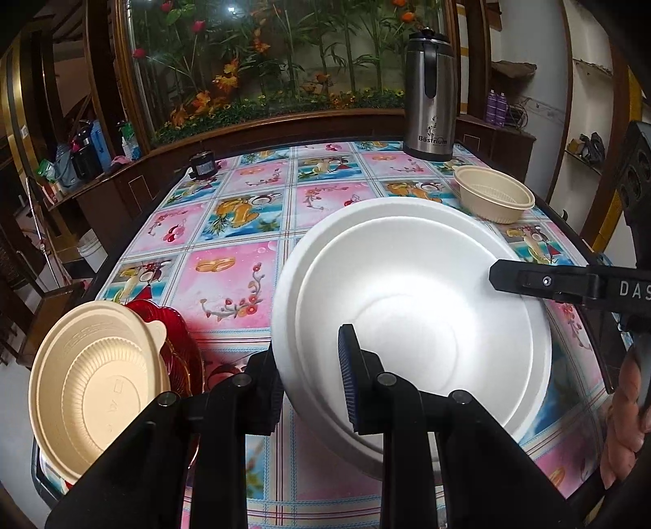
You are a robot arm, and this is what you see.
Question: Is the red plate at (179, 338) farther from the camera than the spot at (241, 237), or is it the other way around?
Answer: The spot at (241, 237)

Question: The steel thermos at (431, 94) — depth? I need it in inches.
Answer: 14.5 inches

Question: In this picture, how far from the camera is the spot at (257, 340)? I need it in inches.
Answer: 8.4 inches

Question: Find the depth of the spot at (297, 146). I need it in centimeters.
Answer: 59.5 centimeters

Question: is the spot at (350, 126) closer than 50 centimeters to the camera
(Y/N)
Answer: N

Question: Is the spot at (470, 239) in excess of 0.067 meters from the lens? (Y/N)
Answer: Y

